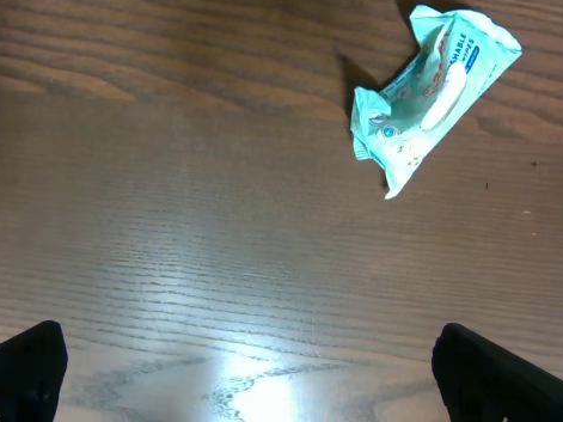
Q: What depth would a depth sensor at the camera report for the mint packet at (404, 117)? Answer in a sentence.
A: The mint packet sits 0.24 m from the camera.
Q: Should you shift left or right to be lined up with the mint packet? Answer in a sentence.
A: Measured against the claw, the mint packet lies right.
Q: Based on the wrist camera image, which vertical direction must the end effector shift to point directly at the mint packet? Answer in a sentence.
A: In the wrist camera frame, the gripper points at the mint packet by going up.
